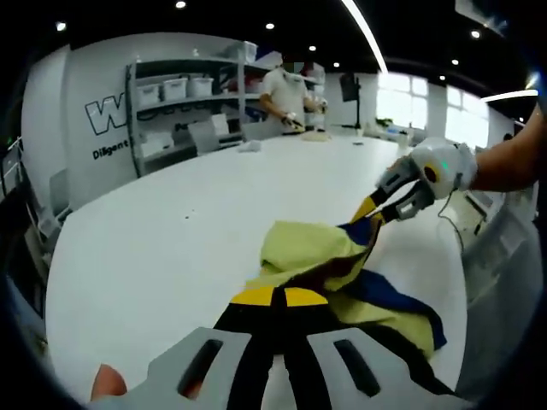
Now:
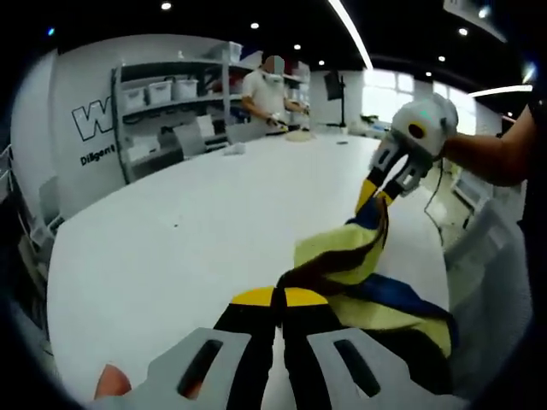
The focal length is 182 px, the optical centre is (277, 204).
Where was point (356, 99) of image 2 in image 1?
[371, 102]
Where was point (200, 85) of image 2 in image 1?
[215, 84]
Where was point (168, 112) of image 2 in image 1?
[183, 109]
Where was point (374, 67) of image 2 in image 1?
[389, 70]
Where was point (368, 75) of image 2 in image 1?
[383, 78]
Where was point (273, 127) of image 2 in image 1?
[287, 127]
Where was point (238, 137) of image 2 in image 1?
[253, 135]
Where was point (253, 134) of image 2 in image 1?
[268, 133]
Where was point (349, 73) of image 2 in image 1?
[365, 76]
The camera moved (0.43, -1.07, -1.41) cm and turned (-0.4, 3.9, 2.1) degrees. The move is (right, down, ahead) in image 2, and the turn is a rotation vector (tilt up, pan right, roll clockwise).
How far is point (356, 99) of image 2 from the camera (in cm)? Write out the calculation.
In image 1: (371, 102)
Lens distortion: too large to triangulate
Estimated depth ≈ 432.0 cm
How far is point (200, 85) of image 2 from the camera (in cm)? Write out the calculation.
In image 1: (215, 84)
Lens distortion: too large to triangulate
Estimated depth ≈ 226.5 cm
